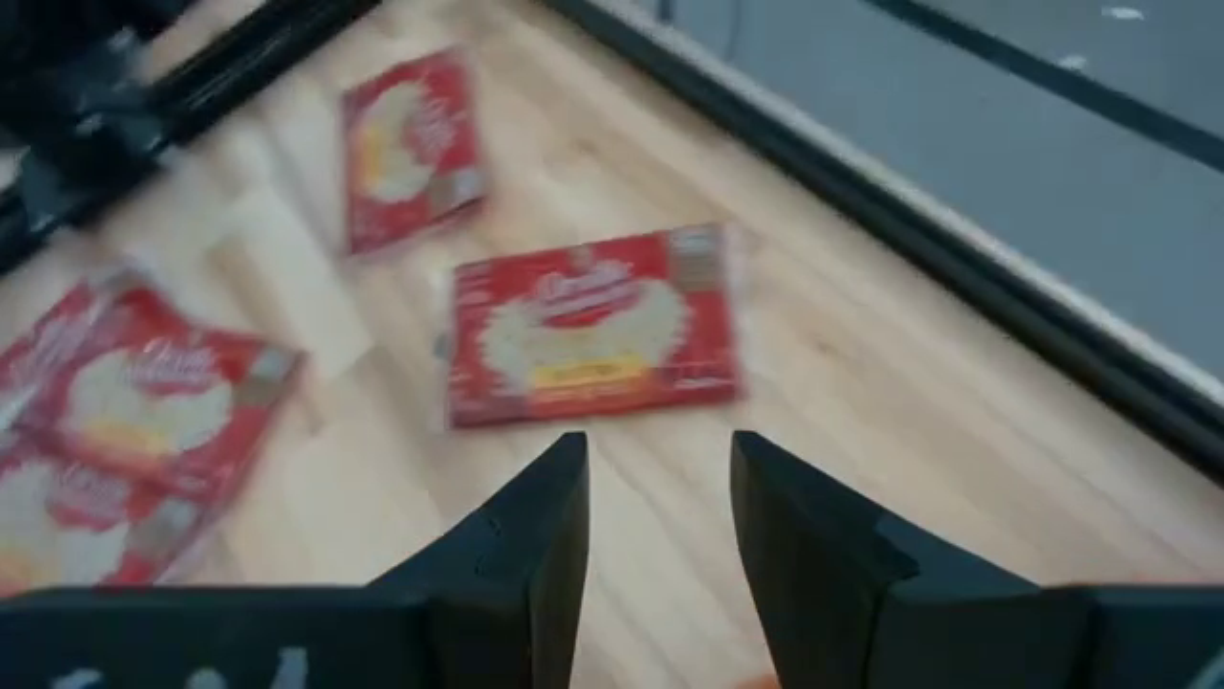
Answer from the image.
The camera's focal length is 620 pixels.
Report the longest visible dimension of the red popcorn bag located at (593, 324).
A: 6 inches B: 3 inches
A

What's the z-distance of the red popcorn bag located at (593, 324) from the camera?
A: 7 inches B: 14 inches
B

